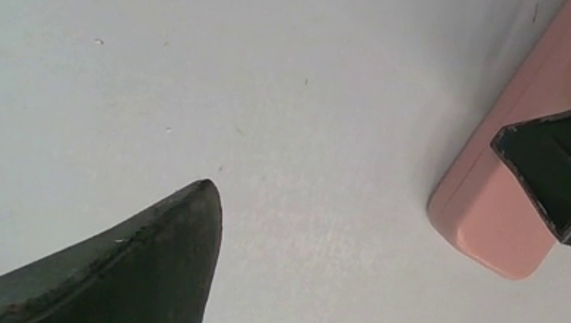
So how far away from us is pixel [452, 256] in this picture (centimetres)? Answer in JSON.

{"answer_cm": 34.0}

I'd like to know which is nearer the camera: pixel [564, 255] or pixel [198, 186]. Answer in JSON.

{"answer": "pixel [198, 186]"}

Need depth of pixel [217, 9] from the camera. Report lengths in centimetres. Answer in JSON.

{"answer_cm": 25.2}

By what amount is pixel [365, 294] deeper than pixel [141, 74] (centimetres)? Answer in JSON.

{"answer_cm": 7.5}

For this image, determine the depth of pixel [44, 102]. Report lengths in centimetres. Answer in JSON.

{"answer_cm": 24.5}

Any idea how far pixel [564, 255] is from pixel [44, 102] (centimetres)? Answer in JSON.

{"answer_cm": 30.1}

